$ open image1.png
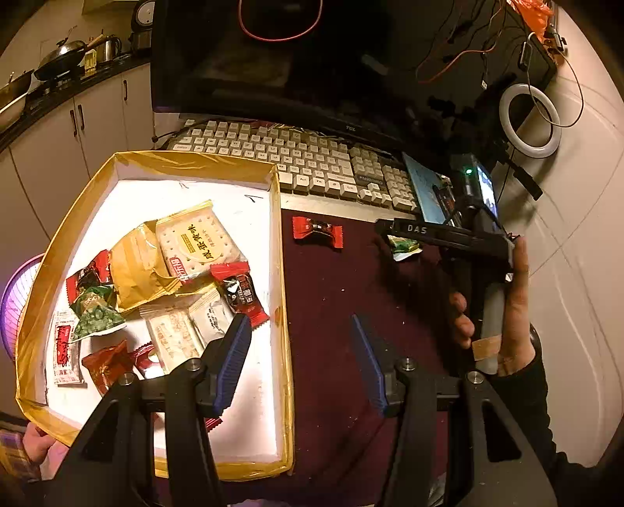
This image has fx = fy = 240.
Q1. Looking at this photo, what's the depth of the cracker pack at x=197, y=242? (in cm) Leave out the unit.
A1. 21

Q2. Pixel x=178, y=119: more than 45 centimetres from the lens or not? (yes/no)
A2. no

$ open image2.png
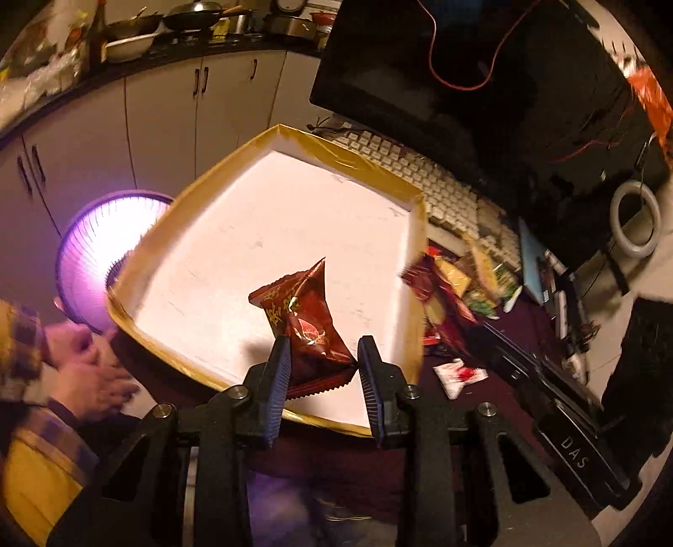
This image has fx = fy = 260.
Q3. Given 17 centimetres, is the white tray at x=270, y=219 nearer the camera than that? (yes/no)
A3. no

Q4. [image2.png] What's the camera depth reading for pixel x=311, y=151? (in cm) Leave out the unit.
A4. 33

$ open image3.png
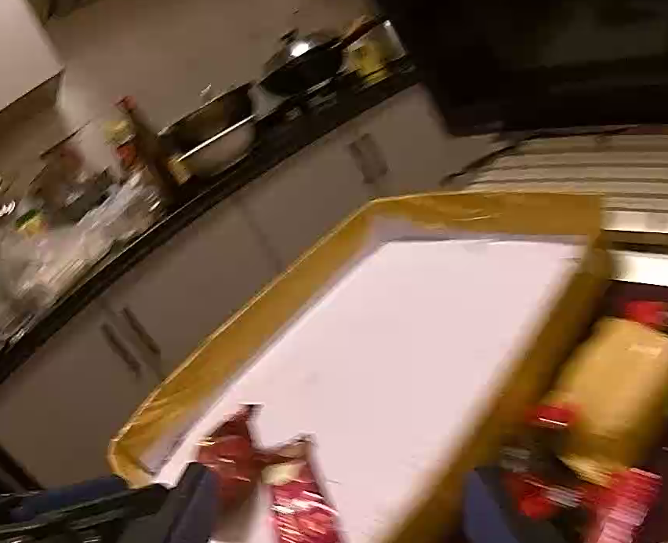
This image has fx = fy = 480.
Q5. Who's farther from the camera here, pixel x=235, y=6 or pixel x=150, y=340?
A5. pixel x=235, y=6

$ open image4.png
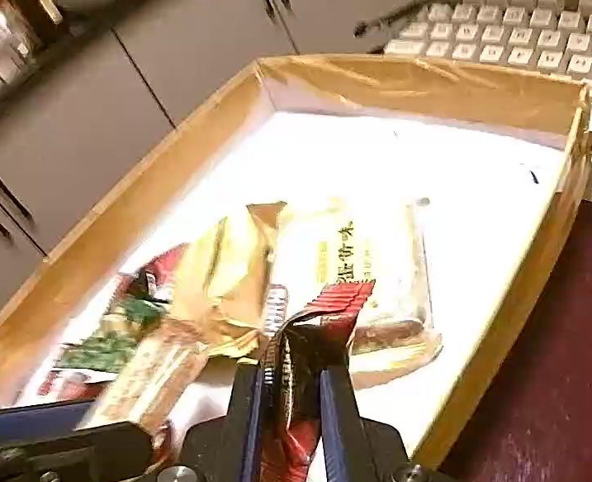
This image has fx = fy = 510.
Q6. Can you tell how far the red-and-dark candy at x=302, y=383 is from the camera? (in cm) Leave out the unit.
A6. 12

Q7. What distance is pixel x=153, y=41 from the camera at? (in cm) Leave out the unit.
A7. 96

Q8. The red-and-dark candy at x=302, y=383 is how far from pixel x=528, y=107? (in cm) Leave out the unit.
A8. 19

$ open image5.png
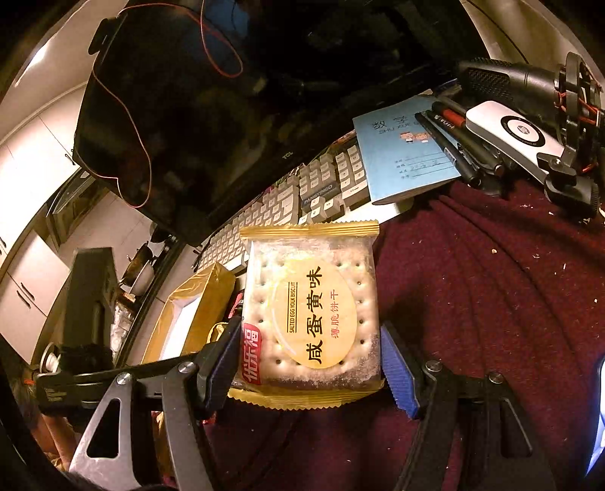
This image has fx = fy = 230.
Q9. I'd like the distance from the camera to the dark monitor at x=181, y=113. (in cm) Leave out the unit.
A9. 27

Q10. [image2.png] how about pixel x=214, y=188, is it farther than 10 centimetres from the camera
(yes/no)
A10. yes

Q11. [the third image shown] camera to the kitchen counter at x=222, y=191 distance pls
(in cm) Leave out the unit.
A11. 108

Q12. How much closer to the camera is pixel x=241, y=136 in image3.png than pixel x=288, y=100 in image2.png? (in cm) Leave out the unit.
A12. 28

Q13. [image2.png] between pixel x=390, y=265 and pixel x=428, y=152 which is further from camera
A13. pixel x=428, y=152

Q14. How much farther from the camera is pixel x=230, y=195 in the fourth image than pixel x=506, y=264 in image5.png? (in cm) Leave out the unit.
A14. 21

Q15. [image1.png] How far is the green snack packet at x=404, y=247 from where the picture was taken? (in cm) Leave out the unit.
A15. 30

